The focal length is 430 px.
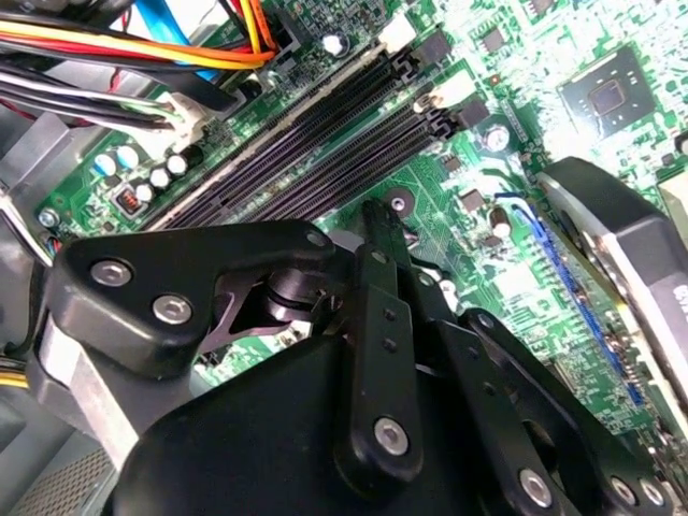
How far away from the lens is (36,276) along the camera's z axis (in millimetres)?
197

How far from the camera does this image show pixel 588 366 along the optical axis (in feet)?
0.579

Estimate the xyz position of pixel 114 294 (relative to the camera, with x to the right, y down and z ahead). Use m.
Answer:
(-0.037, 0.006, 0.069)

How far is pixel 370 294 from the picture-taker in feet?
0.314

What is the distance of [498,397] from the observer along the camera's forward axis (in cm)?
8.4

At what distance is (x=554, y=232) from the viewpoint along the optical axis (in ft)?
0.374

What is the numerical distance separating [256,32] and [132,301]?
71mm

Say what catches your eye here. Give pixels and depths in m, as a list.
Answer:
- dark expansion card (624, 259): 0.081 m

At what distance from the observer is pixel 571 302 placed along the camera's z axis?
0.537ft

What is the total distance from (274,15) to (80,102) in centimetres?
5.3

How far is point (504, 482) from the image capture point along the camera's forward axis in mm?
64

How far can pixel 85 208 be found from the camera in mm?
168

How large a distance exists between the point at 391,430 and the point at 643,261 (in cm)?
5.9

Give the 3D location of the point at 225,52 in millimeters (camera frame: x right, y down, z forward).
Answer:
(-29, -49, 102)

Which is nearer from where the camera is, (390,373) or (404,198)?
(390,373)

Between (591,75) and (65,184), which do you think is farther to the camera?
(65,184)

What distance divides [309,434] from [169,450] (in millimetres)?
21

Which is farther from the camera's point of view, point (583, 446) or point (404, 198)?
point (404, 198)
